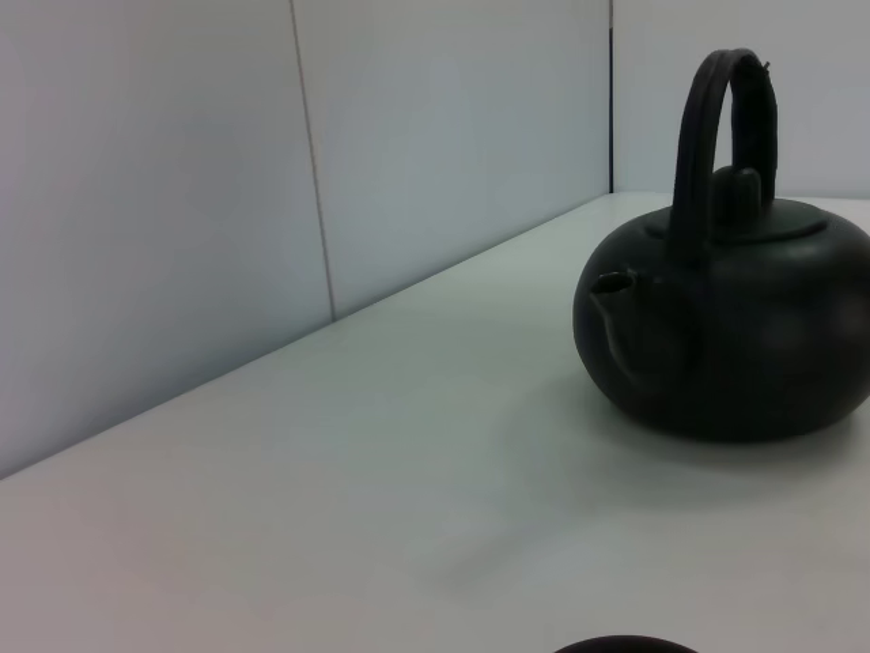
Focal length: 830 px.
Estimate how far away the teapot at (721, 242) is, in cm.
33.4
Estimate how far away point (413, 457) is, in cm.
36.8
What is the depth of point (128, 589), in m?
0.30
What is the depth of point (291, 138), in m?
0.51
